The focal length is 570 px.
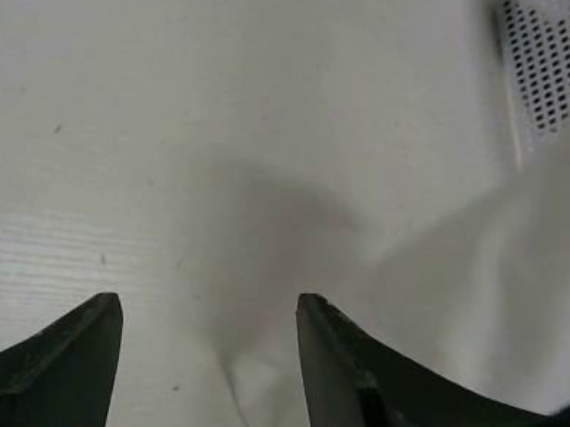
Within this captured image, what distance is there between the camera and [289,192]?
37.1cm

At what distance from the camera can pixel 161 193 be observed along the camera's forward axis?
29.5cm

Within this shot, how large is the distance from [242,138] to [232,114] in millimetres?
16

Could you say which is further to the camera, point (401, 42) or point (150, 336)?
point (401, 42)

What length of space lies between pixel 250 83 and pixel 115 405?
0.713 feet

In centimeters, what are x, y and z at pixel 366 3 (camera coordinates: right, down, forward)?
(6.9, -18.1, 50.8)

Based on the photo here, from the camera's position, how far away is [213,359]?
0.294m

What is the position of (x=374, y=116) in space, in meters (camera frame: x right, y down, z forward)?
(0.072, -0.078, 0.473)

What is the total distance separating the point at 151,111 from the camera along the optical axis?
30.4 cm

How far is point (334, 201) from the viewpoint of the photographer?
0.406 m

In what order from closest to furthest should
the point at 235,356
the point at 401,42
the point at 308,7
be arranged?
1. the point at 235,356
2. the point at 308,7
3. the point at 401,42

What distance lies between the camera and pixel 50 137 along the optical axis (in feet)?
0.840

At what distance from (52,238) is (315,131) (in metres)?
0.218

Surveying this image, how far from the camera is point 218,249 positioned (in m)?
0.315

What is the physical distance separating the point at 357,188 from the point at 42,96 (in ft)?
0.795

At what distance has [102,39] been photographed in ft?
0.955

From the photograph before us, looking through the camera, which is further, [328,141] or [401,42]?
[401,42]

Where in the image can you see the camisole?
[525, 308]

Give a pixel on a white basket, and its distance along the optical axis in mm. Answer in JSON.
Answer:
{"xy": [556, 47], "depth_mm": 656}
